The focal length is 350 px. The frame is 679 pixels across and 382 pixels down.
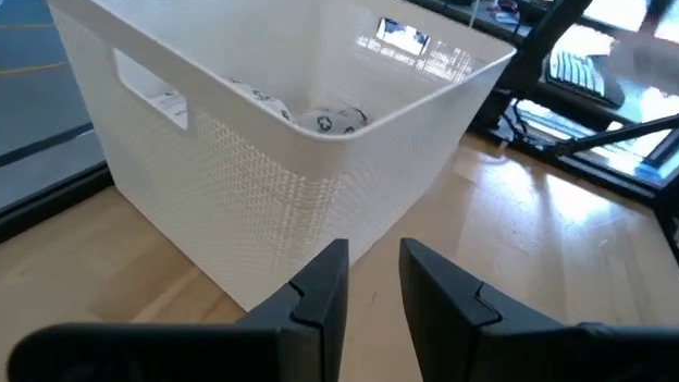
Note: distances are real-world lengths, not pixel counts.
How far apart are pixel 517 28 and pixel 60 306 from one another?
1.119m

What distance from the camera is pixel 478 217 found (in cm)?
51.0

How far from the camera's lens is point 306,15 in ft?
1.671

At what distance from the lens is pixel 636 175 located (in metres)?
0.704

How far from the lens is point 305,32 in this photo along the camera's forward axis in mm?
523

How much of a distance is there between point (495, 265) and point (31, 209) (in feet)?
1.656

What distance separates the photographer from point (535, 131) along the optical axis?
758mm

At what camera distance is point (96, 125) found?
308 millimetres

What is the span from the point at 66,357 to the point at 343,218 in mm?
193

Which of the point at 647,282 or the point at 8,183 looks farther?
the point at 8,183

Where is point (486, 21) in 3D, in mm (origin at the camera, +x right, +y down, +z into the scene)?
(395, -455, 942)

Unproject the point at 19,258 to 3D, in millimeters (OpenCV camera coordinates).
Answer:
(-281, 59, 305)

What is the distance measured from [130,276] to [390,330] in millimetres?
245

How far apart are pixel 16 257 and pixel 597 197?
32.93 inches

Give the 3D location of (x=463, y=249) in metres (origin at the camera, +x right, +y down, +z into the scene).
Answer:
(0.158, 0.075, 0.448)

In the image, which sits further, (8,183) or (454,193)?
(8,183)

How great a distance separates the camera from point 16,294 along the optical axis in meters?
0.282

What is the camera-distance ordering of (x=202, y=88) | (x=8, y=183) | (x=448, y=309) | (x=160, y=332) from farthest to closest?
(x=8, y=183) → (x=202, y=88) → (x=448, y=309) → (x=160, y=332)

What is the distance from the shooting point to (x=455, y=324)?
69 millimetres

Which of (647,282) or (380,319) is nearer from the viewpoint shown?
(380,319)

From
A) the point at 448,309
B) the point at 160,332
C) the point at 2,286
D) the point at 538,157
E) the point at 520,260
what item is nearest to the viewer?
the point at 160,332

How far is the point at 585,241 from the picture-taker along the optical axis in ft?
1.733

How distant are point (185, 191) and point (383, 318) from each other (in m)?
0.217
